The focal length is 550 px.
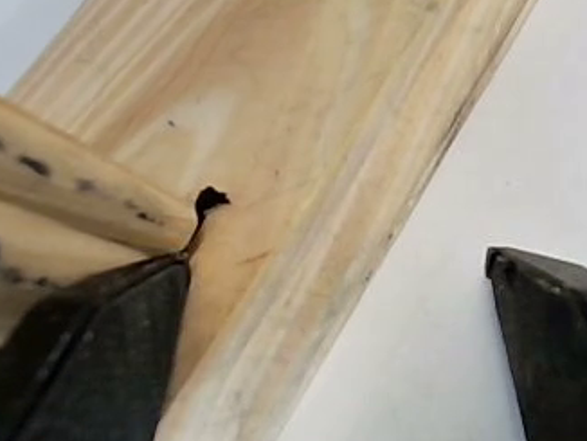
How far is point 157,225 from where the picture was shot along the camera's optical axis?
10.2 cm

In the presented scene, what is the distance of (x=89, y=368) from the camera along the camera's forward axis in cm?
7.1

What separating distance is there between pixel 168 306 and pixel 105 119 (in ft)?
0.30

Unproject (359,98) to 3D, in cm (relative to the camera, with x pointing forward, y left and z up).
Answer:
(10.7, -1.3, 2.4)

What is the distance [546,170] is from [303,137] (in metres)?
0.05

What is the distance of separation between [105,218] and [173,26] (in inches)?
3.80

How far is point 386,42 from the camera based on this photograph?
112 millimetres

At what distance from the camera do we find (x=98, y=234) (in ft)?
0.31

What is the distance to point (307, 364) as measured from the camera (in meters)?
0.11

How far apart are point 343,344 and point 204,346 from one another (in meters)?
0.03

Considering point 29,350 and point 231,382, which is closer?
point 29,350

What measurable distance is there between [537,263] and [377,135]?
0.123 ft

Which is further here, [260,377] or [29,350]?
[260,377]

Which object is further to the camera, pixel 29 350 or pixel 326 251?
pixel 326 251

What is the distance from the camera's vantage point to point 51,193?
0.09 meters

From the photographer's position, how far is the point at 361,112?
0.10m

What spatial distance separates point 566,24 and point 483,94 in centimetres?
2.5

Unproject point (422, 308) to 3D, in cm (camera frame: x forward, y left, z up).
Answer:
(10.4, -2.5, -1.7)

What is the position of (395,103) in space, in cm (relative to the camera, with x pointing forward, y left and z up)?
(10.4, -2.0, 2.3)

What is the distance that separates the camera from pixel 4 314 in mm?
83

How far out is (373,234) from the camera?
109mm
